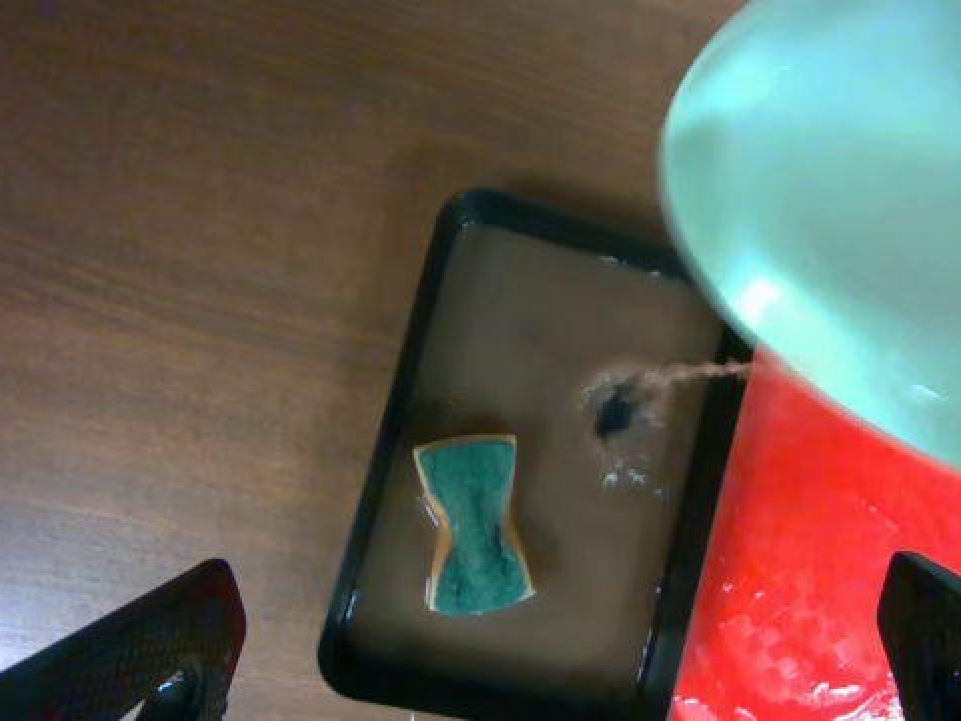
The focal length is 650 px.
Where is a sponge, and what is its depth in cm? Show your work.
Position in the image: (477, 583)
Endpoints: (460, 436), (482, 611)
Size in pixels = √((482 − 460)² + (611 − 436)²) = 176 px
Physical size ≈ 9.4 cm
Distance from the camera = focal length × physical size ÷ size in pixels = 650 × 9.4 ÷ 176 = 34.7 cm
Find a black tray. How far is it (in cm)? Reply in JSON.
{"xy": [379, 681], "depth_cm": 34.4}
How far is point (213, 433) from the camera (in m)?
0.355
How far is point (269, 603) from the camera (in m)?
0.355
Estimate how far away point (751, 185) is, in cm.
19.7
